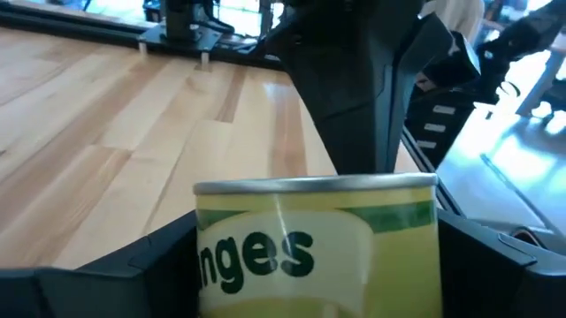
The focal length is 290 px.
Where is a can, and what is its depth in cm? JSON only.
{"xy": [317, 243], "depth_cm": 6.0}
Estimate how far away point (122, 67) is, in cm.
43.3
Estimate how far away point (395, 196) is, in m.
0.063
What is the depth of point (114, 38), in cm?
49.6
